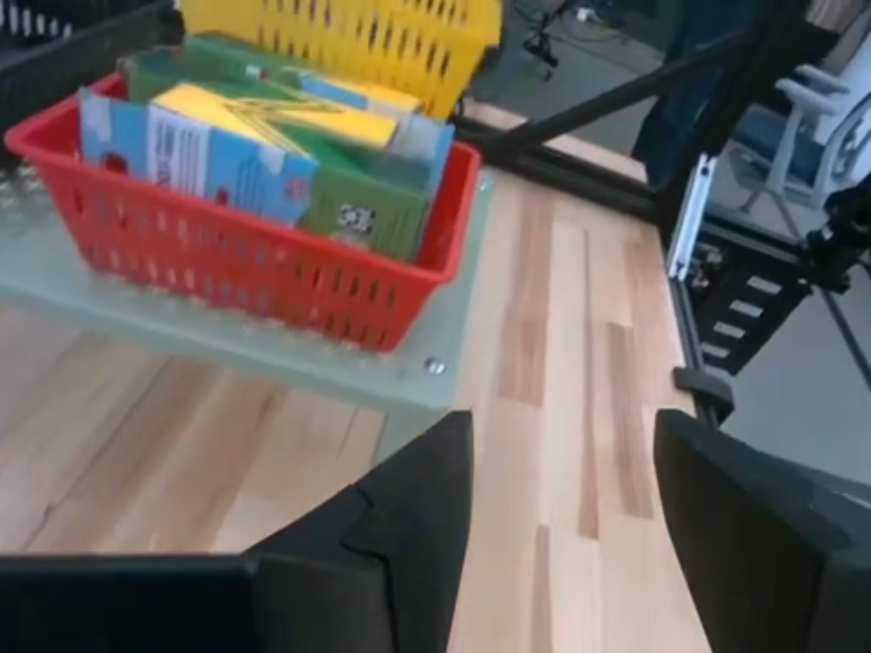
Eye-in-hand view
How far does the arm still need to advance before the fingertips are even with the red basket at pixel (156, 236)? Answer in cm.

11.6 centimetres.

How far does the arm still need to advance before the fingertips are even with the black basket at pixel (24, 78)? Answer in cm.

16.9 centimetres.

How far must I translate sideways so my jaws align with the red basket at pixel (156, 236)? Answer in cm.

Left by 14.3 centimetres.

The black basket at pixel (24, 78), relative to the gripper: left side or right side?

Left.

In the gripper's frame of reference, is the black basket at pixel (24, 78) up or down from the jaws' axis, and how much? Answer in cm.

Up by 7.2 centimetres.

